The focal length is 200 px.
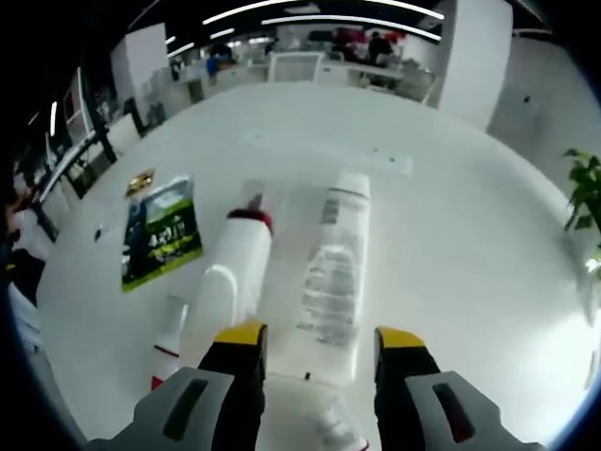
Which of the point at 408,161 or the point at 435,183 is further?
the point at 408,161

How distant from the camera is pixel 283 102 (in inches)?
18.74

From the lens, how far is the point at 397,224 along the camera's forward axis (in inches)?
7.46

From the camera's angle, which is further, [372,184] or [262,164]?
[262,164]

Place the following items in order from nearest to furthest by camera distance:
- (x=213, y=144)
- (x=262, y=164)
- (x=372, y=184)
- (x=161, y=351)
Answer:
1. (x=161, y=351)
2. (x=372, y=184)
3. (x=262, y=164)
4. (x=213, y=144)

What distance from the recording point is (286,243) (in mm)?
180

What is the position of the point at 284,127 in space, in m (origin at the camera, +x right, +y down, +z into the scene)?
(-0.032, -0.187, 0.350)

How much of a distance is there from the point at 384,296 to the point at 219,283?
0.123 m

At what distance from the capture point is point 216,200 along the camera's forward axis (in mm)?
222

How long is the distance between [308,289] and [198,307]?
7.4 centimetres

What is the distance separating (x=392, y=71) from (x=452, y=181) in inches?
99.84

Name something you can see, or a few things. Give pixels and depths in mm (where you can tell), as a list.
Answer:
- white table [451,216]: 195 mm
- red band [166,347]
- flat white tube [336,268]: 137 mm
- green packet [160,235]: 189 mm
- dark red collar [251,216]: 151 mm

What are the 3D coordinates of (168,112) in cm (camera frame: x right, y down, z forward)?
(-229.8, -197.9, 251.2)

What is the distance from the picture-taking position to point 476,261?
6.04 inches

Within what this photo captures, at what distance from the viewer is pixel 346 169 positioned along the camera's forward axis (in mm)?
251

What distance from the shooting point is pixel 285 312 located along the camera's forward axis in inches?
5.45

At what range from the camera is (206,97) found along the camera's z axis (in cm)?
218.1

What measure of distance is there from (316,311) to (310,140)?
268 mm
